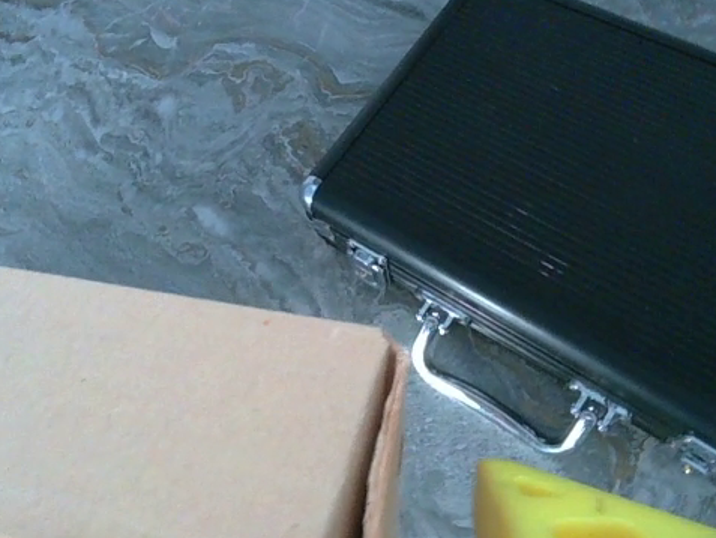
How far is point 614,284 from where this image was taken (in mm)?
280

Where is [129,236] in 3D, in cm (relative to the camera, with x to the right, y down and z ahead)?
(-15.7, -2.2, 41.0)

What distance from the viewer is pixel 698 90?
314 millimetres

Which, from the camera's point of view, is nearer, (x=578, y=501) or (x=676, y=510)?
(x=578, y=501)

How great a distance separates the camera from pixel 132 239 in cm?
40.8

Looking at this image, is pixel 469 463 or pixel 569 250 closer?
pixel 569 250

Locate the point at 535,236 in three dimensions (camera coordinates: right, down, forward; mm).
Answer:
(91, -17, 296)

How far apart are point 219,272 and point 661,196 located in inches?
10.50

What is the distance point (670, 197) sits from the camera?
0.960ft

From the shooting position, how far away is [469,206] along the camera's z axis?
30.9cm

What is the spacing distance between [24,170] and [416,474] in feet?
1.18

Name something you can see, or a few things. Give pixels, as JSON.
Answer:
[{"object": "box panel", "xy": [126, 405]}]

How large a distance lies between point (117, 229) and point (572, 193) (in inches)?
11.84

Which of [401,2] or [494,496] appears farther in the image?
[401,2]

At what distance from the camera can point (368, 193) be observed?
1.052 ft

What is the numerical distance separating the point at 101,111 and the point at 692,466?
1.509ft

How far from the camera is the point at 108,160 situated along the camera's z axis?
0.44 m

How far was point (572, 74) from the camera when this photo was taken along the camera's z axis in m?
0.33
